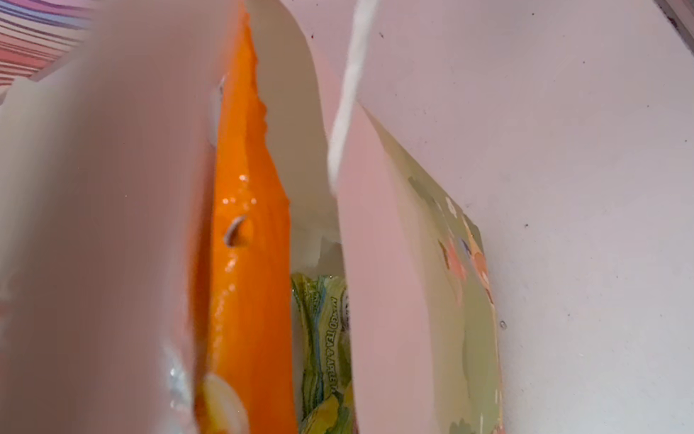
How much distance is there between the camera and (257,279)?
0.282 feet

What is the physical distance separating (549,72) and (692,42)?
0.113 metres

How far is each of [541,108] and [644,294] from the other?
6.03 inches

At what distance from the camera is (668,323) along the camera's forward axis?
0.306m

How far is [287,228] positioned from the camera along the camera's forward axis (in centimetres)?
9.6

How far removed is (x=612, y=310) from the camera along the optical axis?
320 millimetres

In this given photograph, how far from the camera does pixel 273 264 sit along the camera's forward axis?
9.0cm

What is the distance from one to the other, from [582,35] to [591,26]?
1.0 centimetres

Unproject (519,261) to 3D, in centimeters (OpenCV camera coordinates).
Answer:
(13.0, 3.2, 35.0)

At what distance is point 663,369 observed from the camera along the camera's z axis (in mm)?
300

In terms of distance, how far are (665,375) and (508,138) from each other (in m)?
0.193

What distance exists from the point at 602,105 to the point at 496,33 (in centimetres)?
10.7

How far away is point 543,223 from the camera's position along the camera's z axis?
0.352 meters

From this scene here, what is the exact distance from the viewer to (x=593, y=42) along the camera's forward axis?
1.239 ft

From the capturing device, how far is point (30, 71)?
0.628 meters

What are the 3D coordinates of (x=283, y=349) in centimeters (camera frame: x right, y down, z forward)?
(-1.2, 2.3, 8.9)

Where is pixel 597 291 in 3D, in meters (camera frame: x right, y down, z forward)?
(0.178, 0.050, 0.326)

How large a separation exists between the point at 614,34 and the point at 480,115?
0.393 feet
